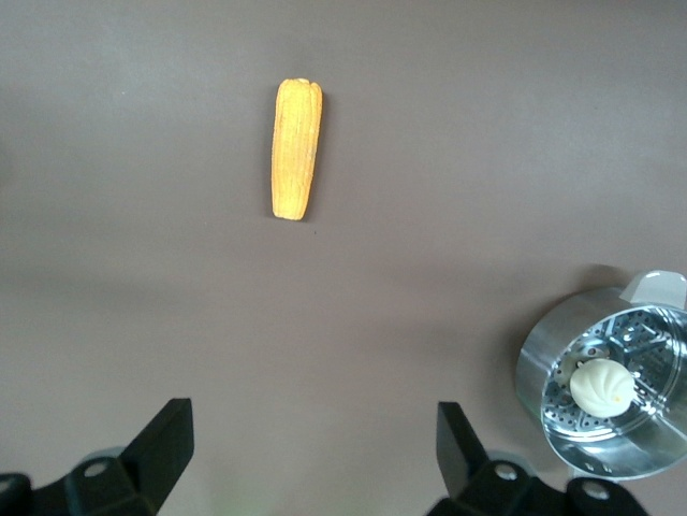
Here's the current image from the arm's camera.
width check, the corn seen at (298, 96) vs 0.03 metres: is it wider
Yes

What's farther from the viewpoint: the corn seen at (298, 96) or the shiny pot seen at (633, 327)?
The shiny pot

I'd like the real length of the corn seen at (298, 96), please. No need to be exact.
15 centimetres

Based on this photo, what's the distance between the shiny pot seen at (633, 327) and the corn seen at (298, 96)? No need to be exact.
53 centimetres

